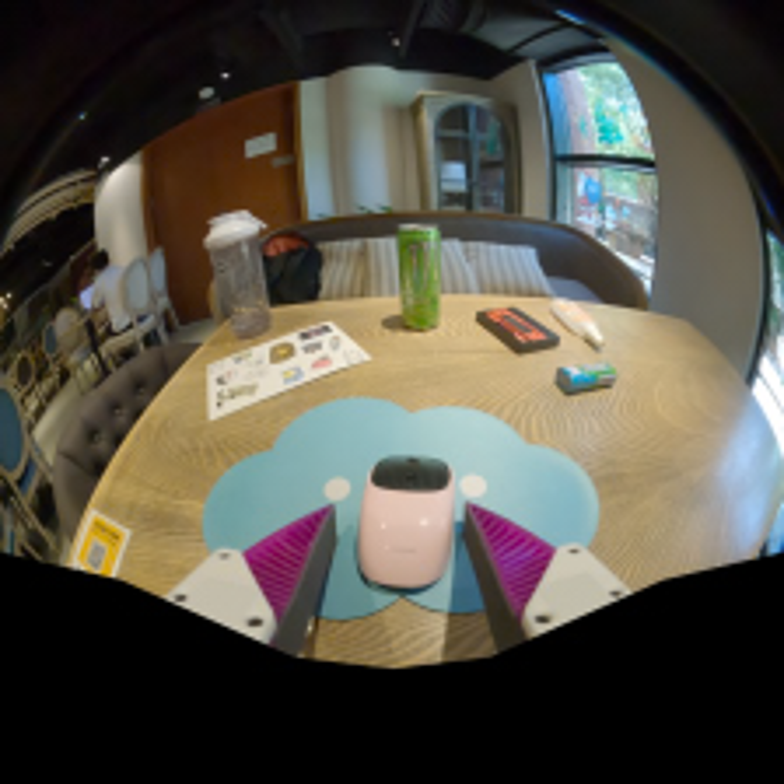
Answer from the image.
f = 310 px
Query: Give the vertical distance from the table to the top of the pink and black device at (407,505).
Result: 0.043 meters
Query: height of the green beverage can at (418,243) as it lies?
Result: 0.145 meters
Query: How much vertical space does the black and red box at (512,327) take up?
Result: 0.016 meters
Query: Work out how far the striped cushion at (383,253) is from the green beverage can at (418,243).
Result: 0.898 meters
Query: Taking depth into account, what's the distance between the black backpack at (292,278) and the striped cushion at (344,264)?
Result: 0.243 meters
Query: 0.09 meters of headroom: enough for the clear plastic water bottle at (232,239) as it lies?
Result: No
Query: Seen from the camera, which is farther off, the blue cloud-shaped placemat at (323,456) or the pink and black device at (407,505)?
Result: The blue cloud-shaped placemat
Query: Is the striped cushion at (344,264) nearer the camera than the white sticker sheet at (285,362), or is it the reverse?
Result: The white sticker sheet
